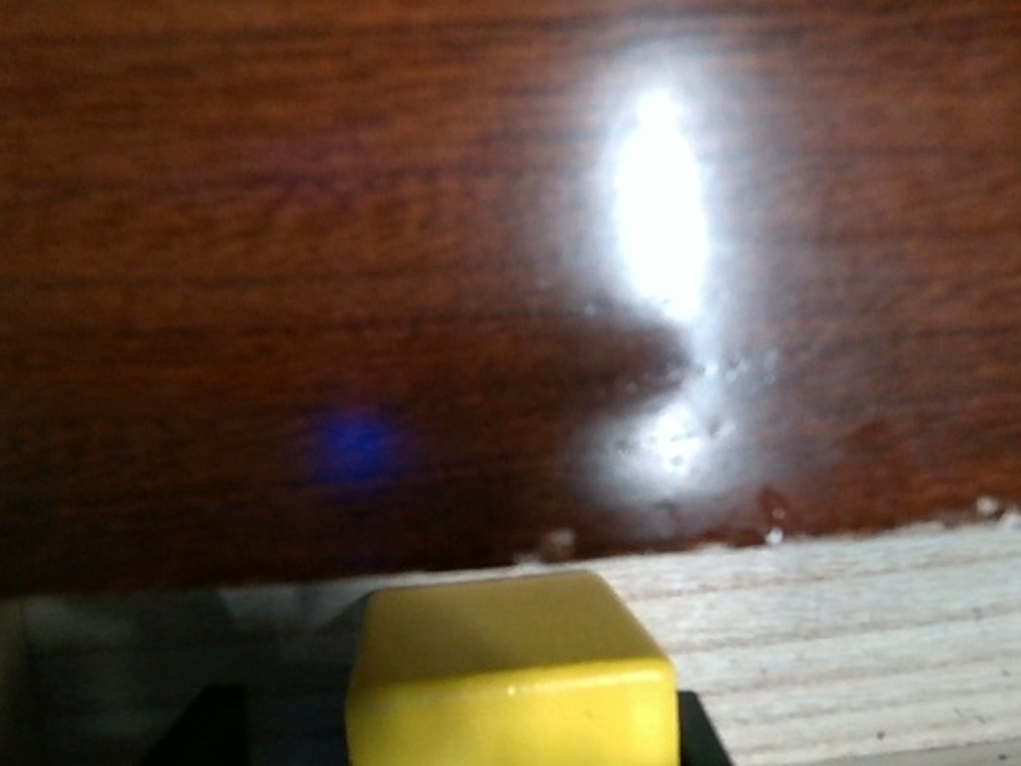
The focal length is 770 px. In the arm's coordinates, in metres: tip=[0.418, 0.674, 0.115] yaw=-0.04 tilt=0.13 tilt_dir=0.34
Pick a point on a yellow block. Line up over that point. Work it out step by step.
Yellow block: pixel (512, 705)
Spot straight below the gripper: (459, 715)
Error right in the image ≈ 0.006 m
Error up in the image ≈ 0.020 m
Image right, in the arm's axes = (cos(yaw), sin(yaw)) = (cos(-0.04), sin(-0.04)) = (0.999, -0.040)
Image up, in the arm's axes = (-sin(yaw), cos(yaw)) = (0.040, 0.999)
Move = error right × image right + error up × image up = 0.006 × (0.999, -0.040) + 0.020 × (0.040, 0.999) = (0.007, 0.020) m
Target = tip + move = (0.418, 0.674) + (0.007, 0.020) = (0.425, 0.694) m
Distance to move = √(0.007² + 0.020²) = 0.021 m
Lined up to begin with (within 0.02 m)? 0.021 ≥ 0.02, so no
